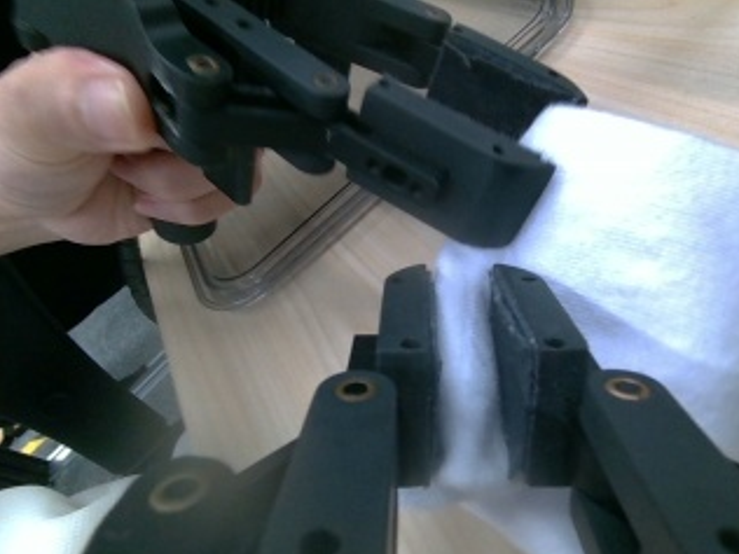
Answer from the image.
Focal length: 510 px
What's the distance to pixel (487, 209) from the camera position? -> 104mm.
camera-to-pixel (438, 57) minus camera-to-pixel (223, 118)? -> 34mm.
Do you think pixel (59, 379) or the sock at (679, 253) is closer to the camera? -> The sock at (679, 253).
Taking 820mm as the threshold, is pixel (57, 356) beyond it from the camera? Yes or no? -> No.
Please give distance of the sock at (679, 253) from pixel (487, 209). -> 38mm.
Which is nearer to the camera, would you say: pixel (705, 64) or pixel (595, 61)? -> Pixel (705, 64).
